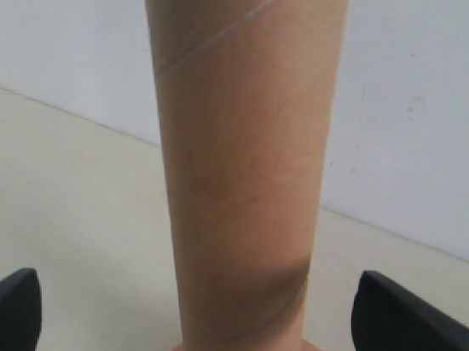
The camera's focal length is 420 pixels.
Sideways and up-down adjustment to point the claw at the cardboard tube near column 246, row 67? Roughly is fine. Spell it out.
Right by one centimetre; up by six centimetres
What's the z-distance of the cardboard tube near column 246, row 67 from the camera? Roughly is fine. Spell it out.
Nine centimetres
